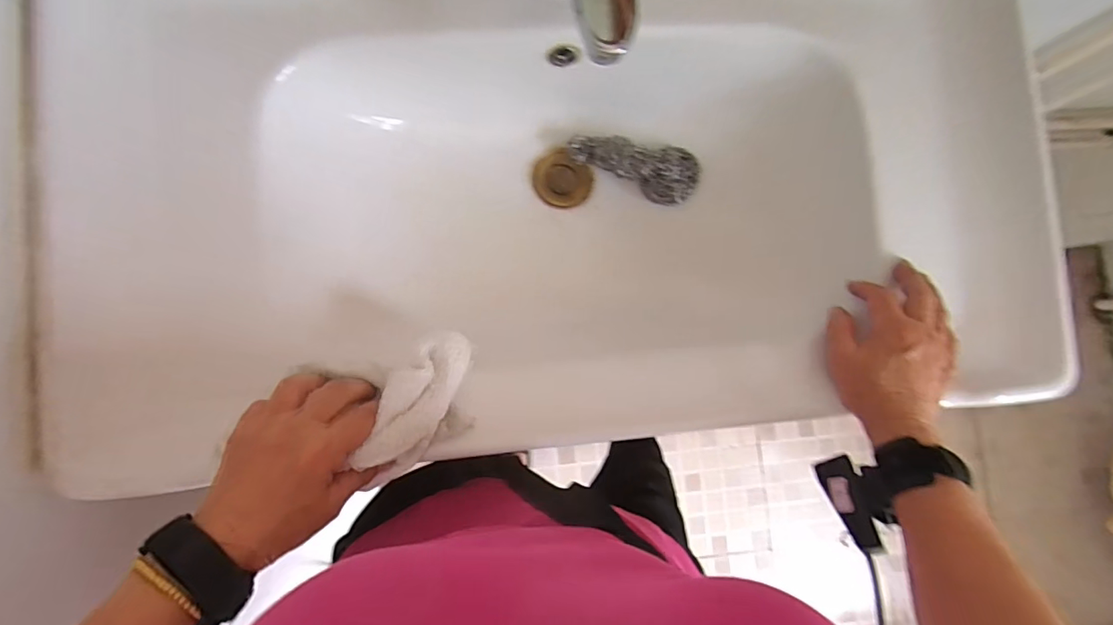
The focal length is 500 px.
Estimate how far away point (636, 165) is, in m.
0.503
